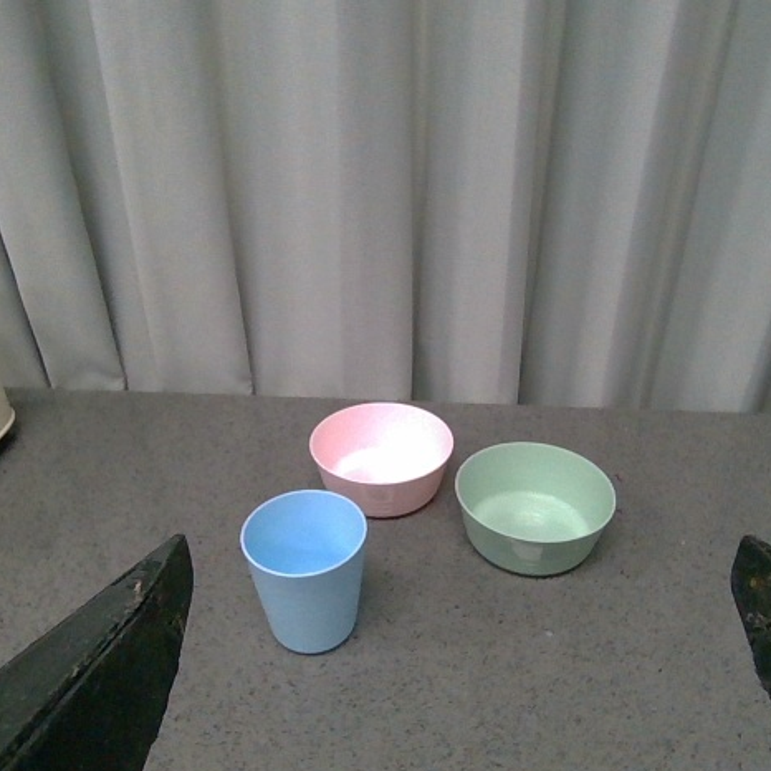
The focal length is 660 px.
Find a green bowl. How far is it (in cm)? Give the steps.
Pixel: (535, 500)
Opposite edges: (462, 508), (614, 508)
Size in the image = 614 - 462 = 152 px
Real size ≈ 11.5 cm
Distance = focal length · real size / size in the image = 660 · 11.5 / 152 = 49.9 cm
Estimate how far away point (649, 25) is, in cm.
52.4
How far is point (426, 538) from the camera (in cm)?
52.0
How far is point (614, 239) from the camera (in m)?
0.62
